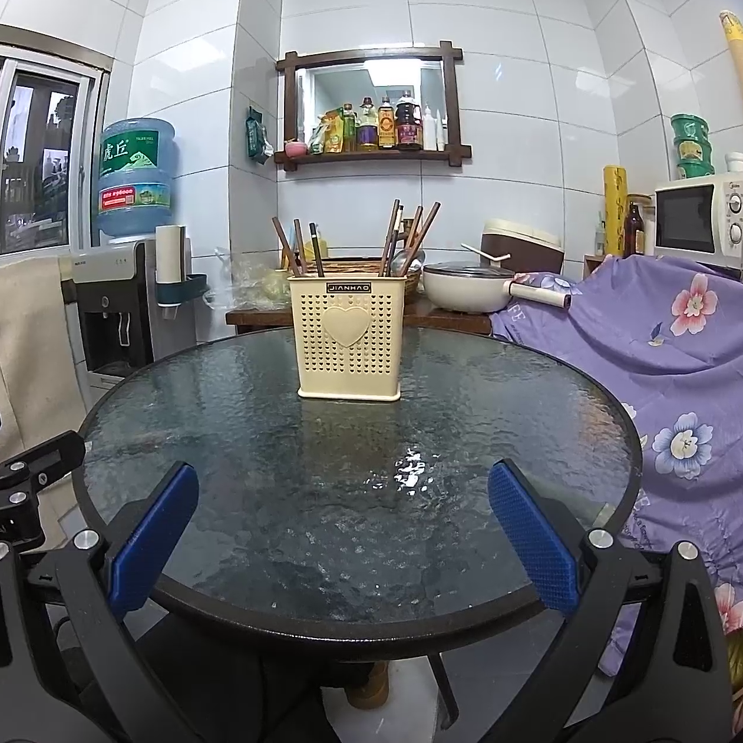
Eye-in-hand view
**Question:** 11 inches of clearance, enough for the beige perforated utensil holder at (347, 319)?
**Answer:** Yes.

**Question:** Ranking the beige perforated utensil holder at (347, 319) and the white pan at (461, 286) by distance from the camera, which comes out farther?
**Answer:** The white pan.

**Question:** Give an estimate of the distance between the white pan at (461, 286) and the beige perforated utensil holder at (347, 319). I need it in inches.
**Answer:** Approx. 24.2 inches.

